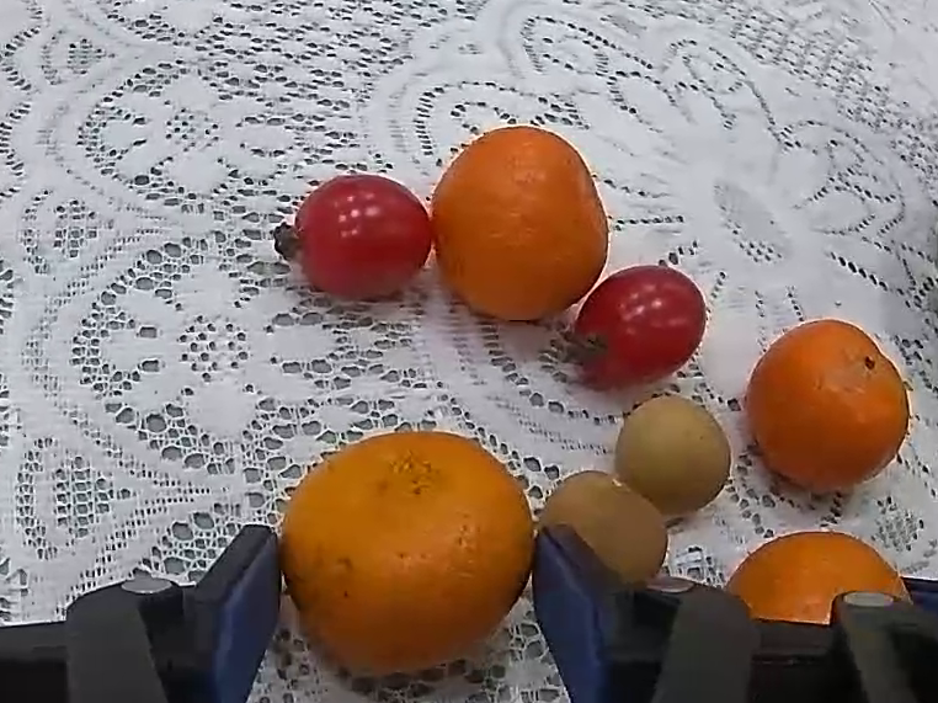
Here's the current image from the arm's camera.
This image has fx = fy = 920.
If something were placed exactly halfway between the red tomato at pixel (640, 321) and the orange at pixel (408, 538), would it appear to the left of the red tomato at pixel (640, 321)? yes
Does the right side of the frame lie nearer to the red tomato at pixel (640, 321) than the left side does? yes
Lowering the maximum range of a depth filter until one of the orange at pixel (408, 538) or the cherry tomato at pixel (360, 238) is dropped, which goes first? the cherry tomato
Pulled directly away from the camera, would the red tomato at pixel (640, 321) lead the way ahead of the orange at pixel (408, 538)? yes
